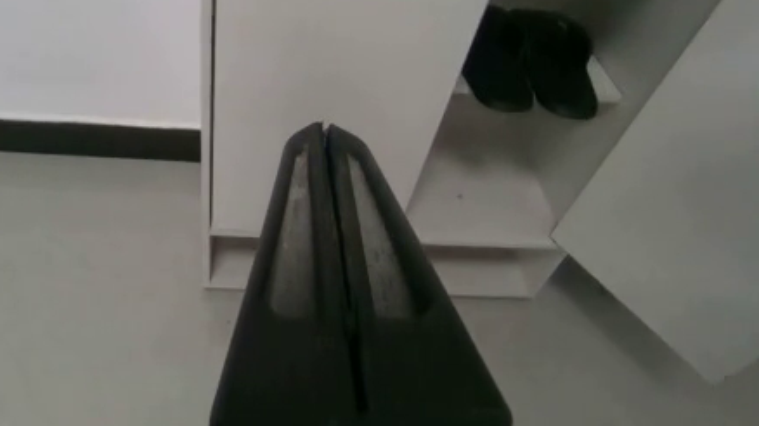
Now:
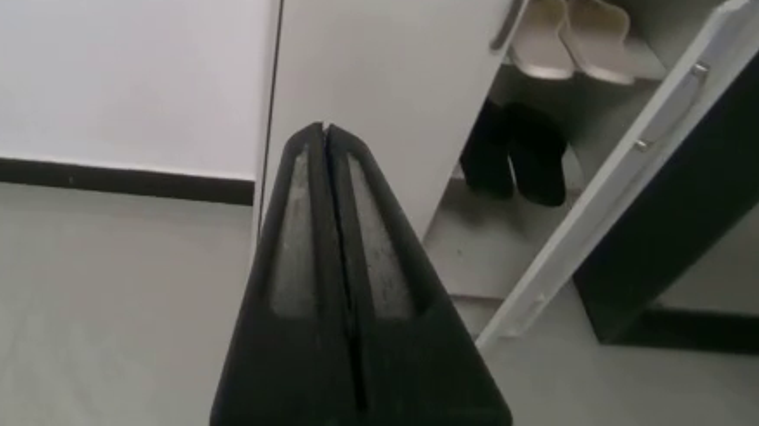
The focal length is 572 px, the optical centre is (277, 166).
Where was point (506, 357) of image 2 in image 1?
[515, 325]
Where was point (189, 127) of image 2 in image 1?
[124, 62]
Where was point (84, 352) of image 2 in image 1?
out of view
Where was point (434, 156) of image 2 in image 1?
[436, 43]
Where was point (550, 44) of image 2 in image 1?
out of view
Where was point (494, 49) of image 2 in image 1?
out of view
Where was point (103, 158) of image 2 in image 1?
[21, 108]
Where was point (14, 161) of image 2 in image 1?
out of view
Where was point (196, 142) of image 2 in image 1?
[135, 83]
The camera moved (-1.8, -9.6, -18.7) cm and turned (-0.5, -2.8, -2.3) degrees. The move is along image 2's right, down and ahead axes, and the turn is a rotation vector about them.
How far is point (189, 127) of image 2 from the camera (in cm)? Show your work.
Match in image 1: (124, 62)
Lens distortion: small
Corrected for the turn = (124, 62) rotated by (0.5, 2.8, 2.3) degrees = (158, 53)
Shift in y = 53 − 127 = -74 px
Pixels from centre = 53 − 166 = -113 px
Depth = (focal length × move down − pixels from centre × move ahead) ÷ shift = (572 × (-9.6) − (-113) × (-18.7)) ÷ (-74) = (-5491.2 − 2113.1) ÷ (-74) = -7604.3 ÷ (-74) = 102.8 cm
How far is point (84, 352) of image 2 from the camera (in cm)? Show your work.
Match in image 1: out of view, so can't triangulate
Estimated depth ≈ 93.4 cm
